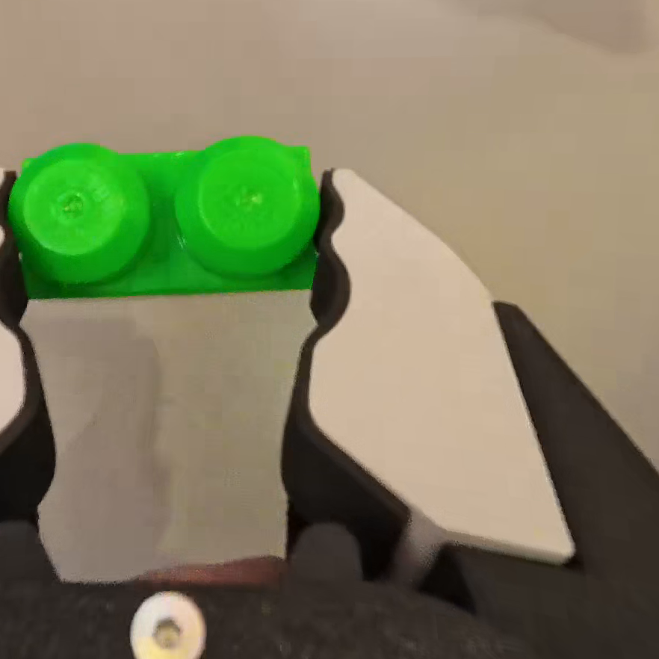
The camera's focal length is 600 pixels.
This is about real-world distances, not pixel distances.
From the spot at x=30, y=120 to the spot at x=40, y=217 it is 6.5 in.
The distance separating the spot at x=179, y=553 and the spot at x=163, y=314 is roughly 3.2 in.
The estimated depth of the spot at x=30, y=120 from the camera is 9.0 in.
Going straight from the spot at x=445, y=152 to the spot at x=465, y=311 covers 8.0 in.
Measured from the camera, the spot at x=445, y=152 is 11.1 in away.
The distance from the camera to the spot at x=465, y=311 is 3.8 in.
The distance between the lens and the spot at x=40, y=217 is 3.9 in.
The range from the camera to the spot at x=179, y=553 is 8.5 in.
